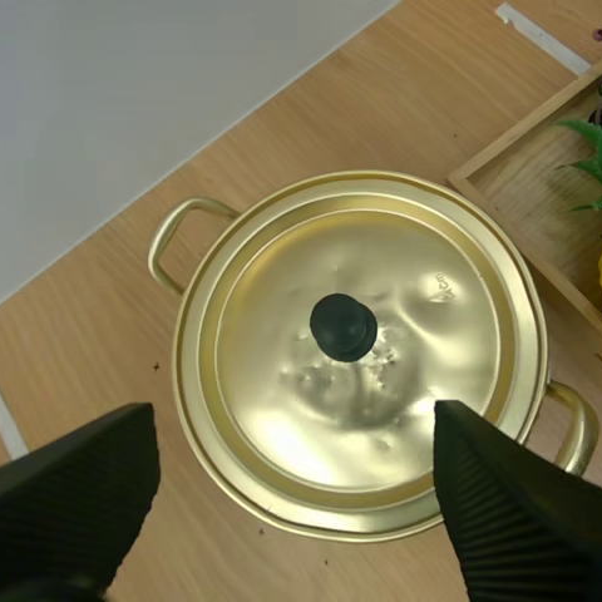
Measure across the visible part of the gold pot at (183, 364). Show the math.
Real size ≈ 17.0 cm
Edges: (216, 484), (493, 222)
Apparent size = √((493 - 216)² + (484 - 222)²) = 381 px
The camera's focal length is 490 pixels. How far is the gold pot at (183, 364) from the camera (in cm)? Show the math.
Distance = focal length × real size / apparent size = 490 × 17.0 / 381 = 21.9 cm
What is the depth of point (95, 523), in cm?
9.0
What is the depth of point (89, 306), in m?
0.335
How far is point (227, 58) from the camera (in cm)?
31.2
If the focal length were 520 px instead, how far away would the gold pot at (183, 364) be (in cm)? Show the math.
Distance = focal length × real size / apparent size = 520 × 17.0 / 381 = 23.2 cm
